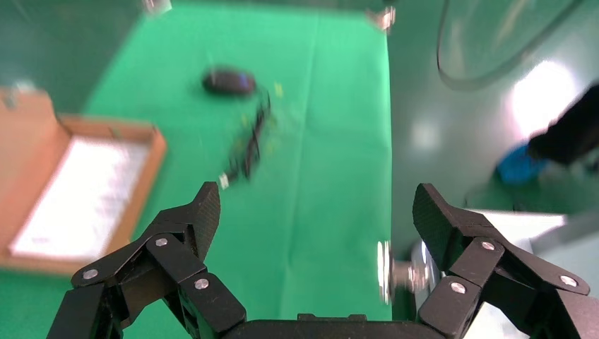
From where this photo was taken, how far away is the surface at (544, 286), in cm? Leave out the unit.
9.0

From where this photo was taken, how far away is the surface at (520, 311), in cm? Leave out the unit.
9.9

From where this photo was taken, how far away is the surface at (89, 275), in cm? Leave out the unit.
9.1

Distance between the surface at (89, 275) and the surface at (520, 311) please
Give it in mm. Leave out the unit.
135

